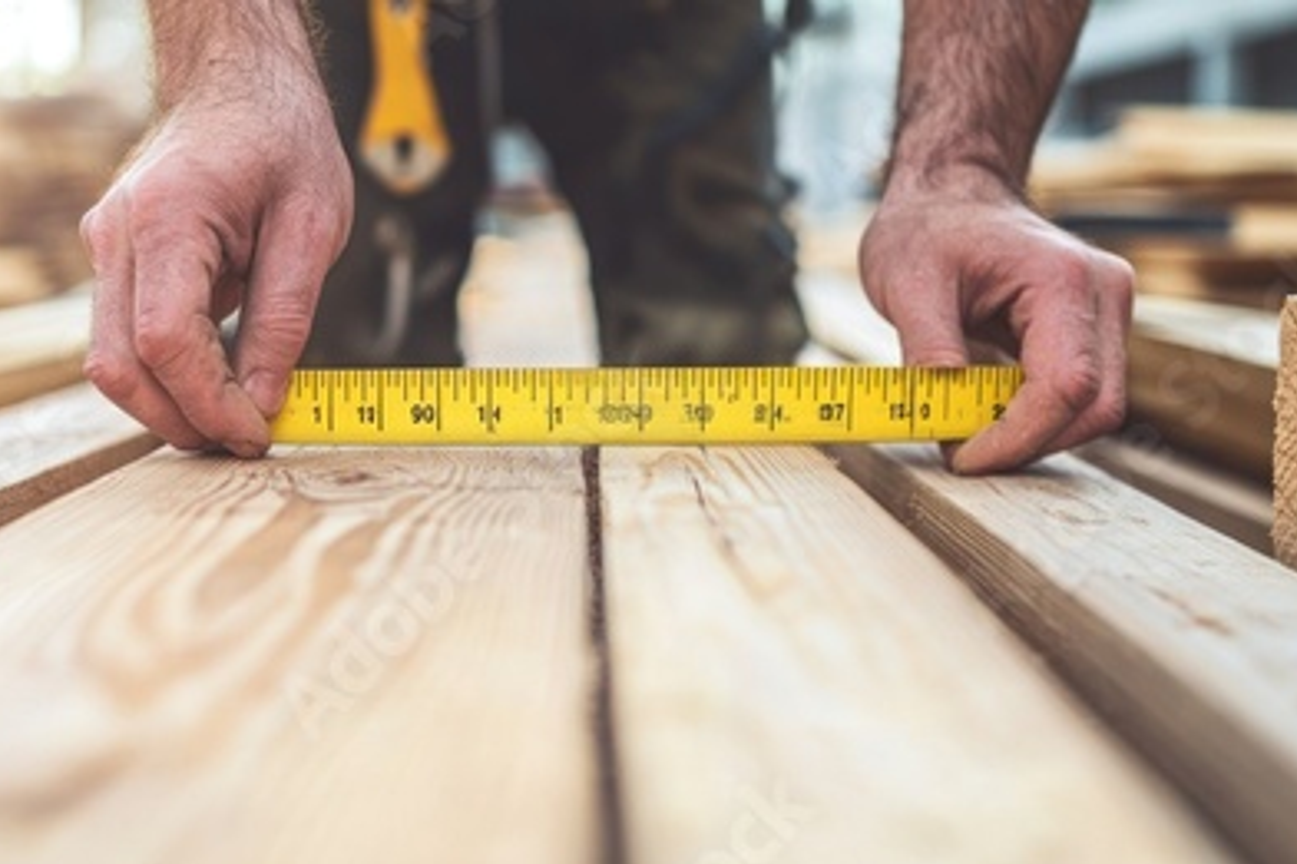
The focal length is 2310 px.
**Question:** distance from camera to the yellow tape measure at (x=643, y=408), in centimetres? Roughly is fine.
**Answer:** Depth: 82 cm.

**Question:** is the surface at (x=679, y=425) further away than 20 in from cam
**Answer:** yes

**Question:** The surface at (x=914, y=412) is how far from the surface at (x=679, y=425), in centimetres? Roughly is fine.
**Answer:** My estimate is 8 cm.

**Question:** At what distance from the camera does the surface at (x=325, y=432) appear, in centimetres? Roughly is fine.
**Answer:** Somewhere near 82 cm.

